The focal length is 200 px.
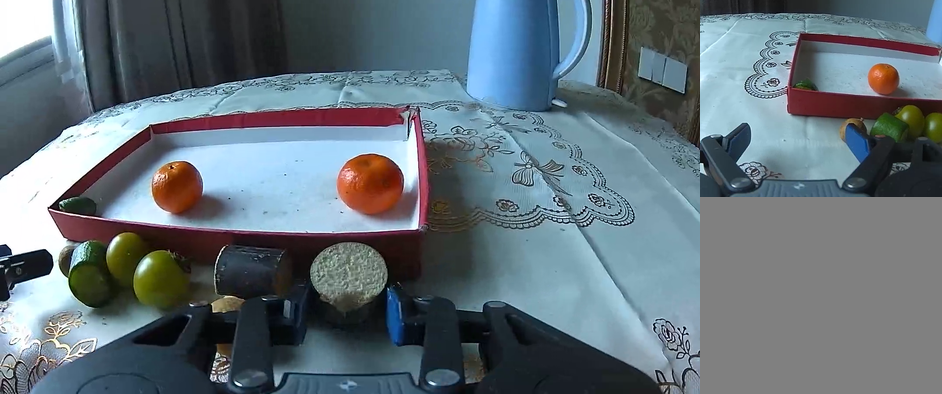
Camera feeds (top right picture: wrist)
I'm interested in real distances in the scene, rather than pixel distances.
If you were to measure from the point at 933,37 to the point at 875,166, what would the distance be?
62.9cm

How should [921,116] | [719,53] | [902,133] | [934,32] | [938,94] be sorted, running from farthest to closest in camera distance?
[934,32], [719,53], [938,94], [921,116], [902,133]

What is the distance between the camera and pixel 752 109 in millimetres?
216

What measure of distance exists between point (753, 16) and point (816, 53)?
353mm

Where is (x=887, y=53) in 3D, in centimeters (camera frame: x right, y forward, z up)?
(13.3, 36.6, 8.6)

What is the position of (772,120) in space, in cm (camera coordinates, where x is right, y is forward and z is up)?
(-5.1, 20.5, -2.4)

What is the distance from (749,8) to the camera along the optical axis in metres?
0.94

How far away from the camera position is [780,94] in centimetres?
24.6

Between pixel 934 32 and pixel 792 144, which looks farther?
pixel 934 32

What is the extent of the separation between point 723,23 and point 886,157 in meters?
0.57

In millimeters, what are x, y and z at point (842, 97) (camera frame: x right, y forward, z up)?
(22, 199, 1)

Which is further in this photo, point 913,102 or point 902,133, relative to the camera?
point 913,102

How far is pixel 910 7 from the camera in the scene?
3.492 feet

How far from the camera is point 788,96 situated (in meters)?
0.20

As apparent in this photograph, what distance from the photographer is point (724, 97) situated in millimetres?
226

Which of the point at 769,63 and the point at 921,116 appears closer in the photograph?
the point at 921,116

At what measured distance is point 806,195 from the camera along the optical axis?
0.193ft

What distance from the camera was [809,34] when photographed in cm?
34.5

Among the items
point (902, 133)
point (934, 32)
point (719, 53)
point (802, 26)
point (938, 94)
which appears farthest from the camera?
point (934, 32)

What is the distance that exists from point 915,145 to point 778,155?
11.8 cm

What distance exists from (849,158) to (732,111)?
0.444 feet

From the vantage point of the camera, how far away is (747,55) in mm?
328
